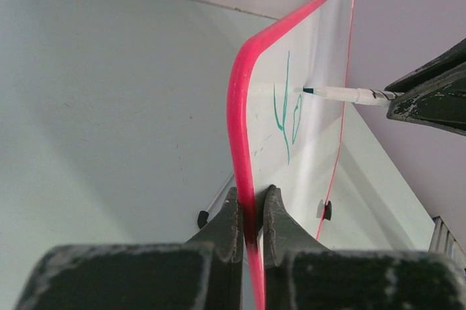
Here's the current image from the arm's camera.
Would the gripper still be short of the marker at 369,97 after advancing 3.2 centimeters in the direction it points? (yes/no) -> Yes
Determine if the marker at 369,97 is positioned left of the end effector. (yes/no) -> No
